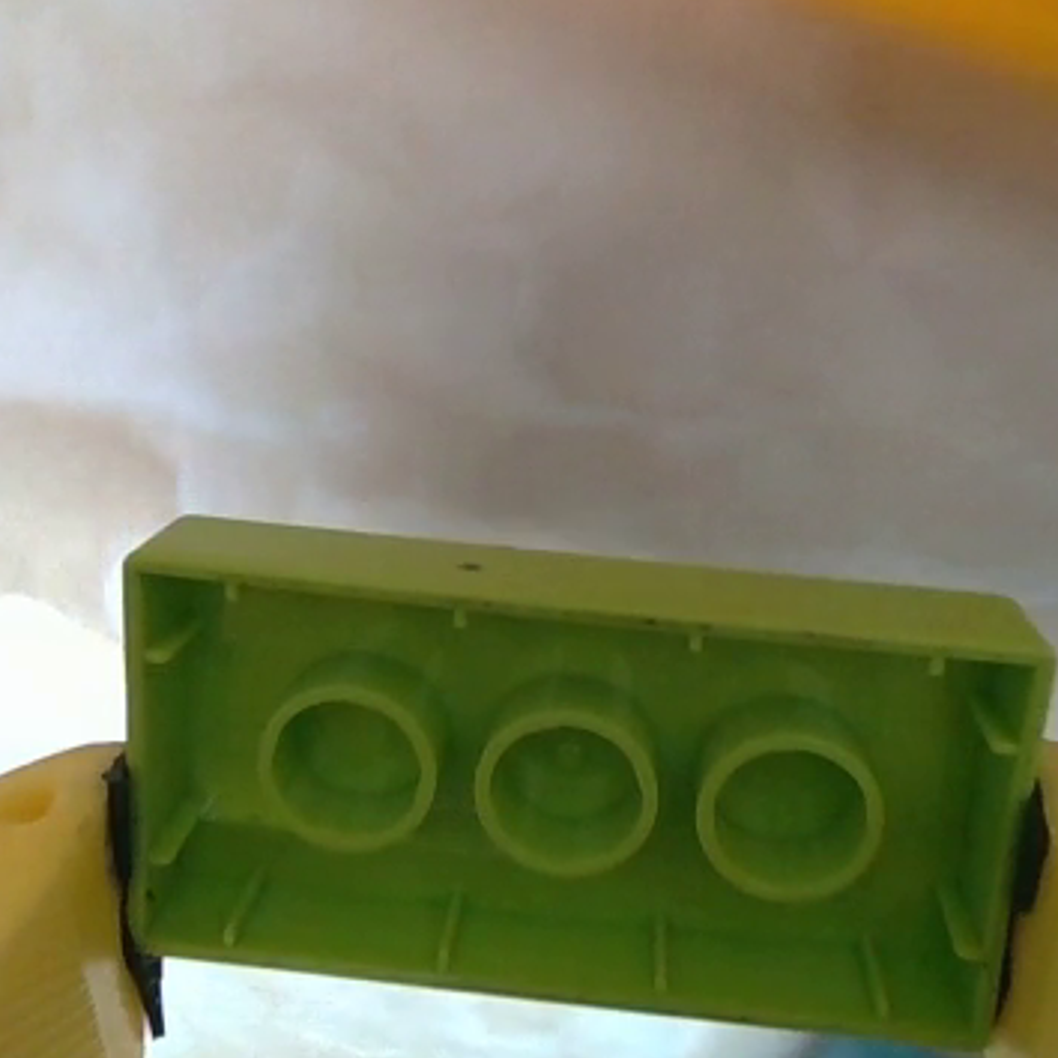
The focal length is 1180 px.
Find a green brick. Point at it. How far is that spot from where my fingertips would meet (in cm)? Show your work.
Where the fingertips would meet: at (567, 815), depth ~ 9.3 cm
Green brick: at (715, 793), depth ~ 8.3 cm
Ahead = object depth - fingertip depth = 8.3 - 9.3 = -1.0 cm
Right of the fingertips ~ 1.0 cm
Down from the fingertips ~ -0.6 cm
Straight-line distance = sqrt(ahead**2 + right**2 + down**2) = sqrt((-1.0)**2 + 1.0**2 + (-0.6)**2) = 1.5 cm
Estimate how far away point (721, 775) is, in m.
0.083
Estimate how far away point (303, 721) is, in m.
0.088
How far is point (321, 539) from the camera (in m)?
0.091
